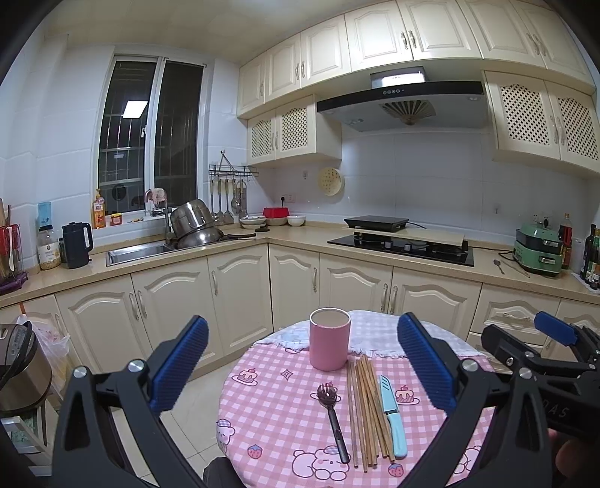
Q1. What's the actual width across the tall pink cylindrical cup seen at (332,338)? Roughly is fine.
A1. approximately 3 in

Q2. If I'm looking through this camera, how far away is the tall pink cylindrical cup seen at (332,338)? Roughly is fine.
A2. approximately 16 in

